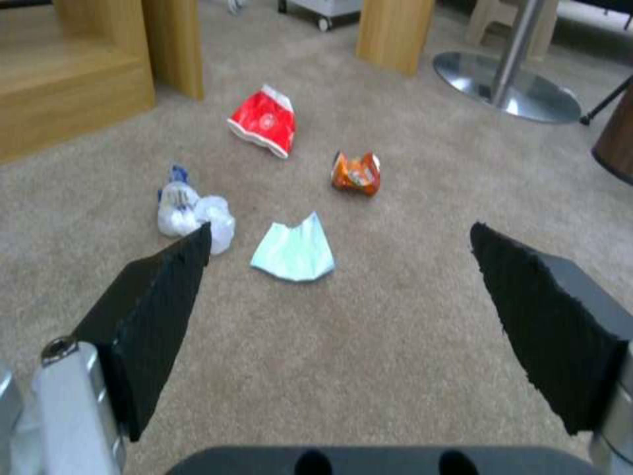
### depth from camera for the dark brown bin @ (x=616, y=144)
It's about 86.6 cm away.

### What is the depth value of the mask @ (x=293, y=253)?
I'd estimate 49.8 cm.

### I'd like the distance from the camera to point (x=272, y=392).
Roughly 37.6 cm from the viewpoint.

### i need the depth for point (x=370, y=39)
Around 116.2 cm.

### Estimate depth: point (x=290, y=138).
70.3 cm or so.

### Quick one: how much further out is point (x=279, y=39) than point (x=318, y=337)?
Something like 80.5 cm.

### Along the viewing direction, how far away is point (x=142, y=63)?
Its depth is about 70.3 cm.

